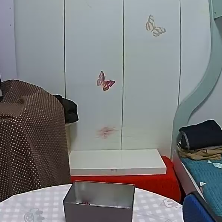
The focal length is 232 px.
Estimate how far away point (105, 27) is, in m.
1.429
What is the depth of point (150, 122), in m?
1.591
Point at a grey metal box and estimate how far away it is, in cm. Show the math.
Position in the image: (99, 211)
Endpoints: (62, 203), (133, 209)
Size in pixels = sqrt((133 - 62)**2 + (209 - 203)**2) = 71 px
Physical size ~ 14.1 cm
Depth = focal length * physical size / size in pixels = 232 * 14.1 / 71 = 46.1 cm
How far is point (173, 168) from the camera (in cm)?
156.4
